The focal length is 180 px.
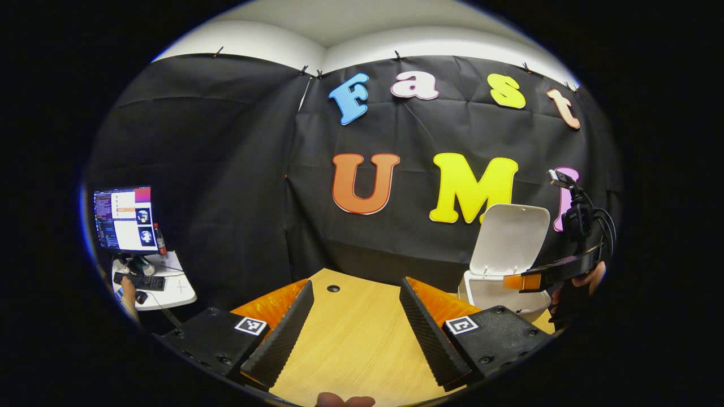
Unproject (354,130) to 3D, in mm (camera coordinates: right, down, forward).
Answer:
(-35, -417, 815)

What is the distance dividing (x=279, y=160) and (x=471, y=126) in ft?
2.960

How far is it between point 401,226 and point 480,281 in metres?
0.424

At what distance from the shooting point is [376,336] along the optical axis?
395 millimetres

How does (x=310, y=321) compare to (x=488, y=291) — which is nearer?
(x=488, y=291)

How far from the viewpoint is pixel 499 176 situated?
54.7 cm

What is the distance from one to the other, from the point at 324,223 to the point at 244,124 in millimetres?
674

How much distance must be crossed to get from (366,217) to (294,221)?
368 mm

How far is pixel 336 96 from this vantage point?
2.800 ft

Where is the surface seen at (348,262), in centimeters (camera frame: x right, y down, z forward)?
(-6.1, 30.5, 81.9)

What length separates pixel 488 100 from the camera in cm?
54.7

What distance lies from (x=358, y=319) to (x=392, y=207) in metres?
0.498

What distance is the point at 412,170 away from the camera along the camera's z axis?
2.299 feet

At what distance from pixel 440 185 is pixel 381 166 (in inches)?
10.46

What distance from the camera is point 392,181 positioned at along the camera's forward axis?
73.2cm

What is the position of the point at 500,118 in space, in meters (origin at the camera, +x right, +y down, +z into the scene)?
(0.616, -0.438, 0.531)

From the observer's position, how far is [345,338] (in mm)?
380

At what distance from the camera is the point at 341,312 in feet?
1.642

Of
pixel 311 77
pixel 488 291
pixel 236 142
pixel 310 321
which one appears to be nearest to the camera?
pixel 488 291

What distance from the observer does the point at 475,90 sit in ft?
1.864

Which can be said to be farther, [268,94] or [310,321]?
[268,94]

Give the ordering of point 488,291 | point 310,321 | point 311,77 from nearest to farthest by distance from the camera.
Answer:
point 488,291 < point 310,321 < point 311,77

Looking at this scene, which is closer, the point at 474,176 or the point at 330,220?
the point at 474,176
